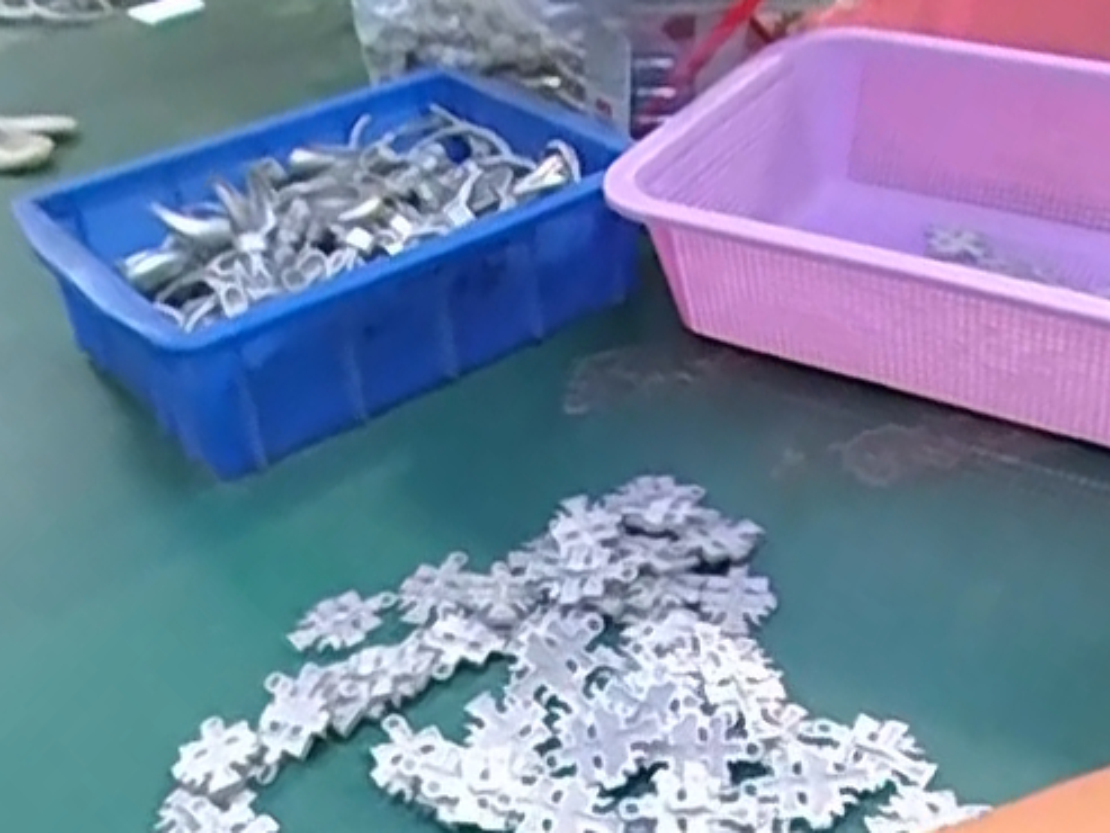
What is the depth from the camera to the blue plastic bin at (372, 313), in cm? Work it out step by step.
Edges: (70, 317), (630, 143)
Physical span across the view ≈ 27.1 cm
Span in pixels = sqrt((630 - 70)^2 + (317 - 143)^2) = 586 px
Focal length ≈ 1320 px
Distance = focal length * physical span / span in pixels = 1320 * 27.1 / 586 = 61.0 cm
